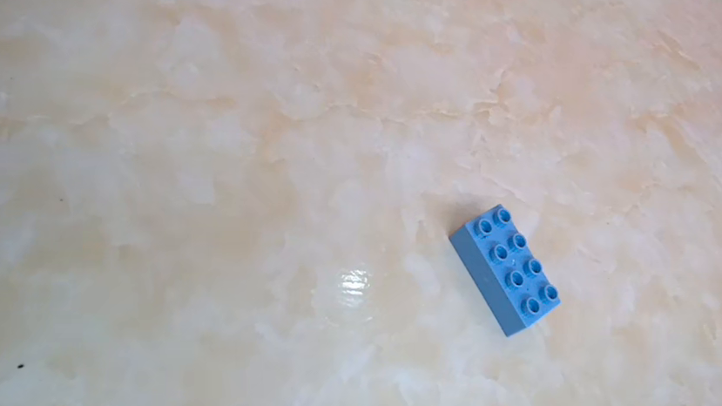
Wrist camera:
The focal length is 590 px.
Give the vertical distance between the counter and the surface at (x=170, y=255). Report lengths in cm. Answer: 0.0cm
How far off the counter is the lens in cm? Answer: 27.2cm
